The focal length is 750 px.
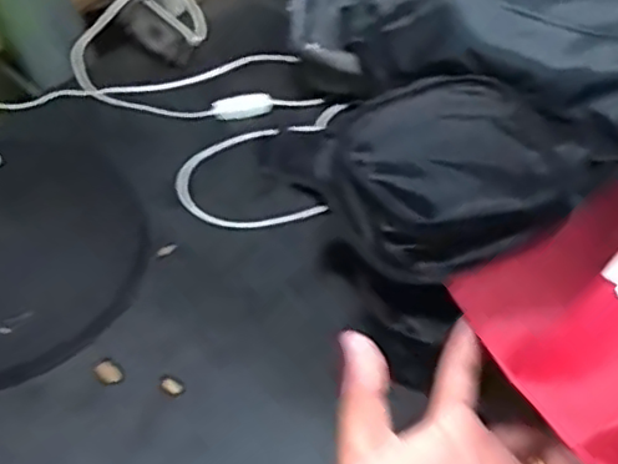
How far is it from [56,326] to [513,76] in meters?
0.462

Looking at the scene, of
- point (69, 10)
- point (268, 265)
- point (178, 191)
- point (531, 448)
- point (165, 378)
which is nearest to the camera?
point (531, 448)

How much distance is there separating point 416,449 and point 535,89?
1.447ft

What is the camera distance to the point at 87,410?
0.590 meters

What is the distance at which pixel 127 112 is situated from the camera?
0.870 metres

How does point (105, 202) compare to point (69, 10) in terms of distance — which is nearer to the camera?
point (105, 202)

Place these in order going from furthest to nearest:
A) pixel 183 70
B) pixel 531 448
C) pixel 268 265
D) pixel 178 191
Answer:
pixel 183 70 > pixel 178 191 > pixel 268 265 > pixel 531 448

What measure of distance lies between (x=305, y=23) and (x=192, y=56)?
7.66 inches

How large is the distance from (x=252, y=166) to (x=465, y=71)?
230 mm

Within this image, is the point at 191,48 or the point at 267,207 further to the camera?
the point at 191,48

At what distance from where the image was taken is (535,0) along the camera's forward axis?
0.692 m

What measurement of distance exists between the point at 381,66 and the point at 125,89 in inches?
12.77

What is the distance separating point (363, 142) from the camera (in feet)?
2.212

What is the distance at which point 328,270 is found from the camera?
0.675 metres

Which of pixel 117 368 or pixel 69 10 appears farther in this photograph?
pixel 69 10

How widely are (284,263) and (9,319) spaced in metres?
0.241

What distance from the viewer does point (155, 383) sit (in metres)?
0.602

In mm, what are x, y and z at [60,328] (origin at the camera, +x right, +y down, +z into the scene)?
(-207, 81, 624)

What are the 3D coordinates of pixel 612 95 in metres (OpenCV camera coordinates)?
(0.268, -0.120, 0.672)

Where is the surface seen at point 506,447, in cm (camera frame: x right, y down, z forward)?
(9.8, 10.7, 36.9)

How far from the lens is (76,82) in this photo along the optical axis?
92.6cm

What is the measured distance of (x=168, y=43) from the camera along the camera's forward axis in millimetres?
929

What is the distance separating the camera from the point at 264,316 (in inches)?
25.53
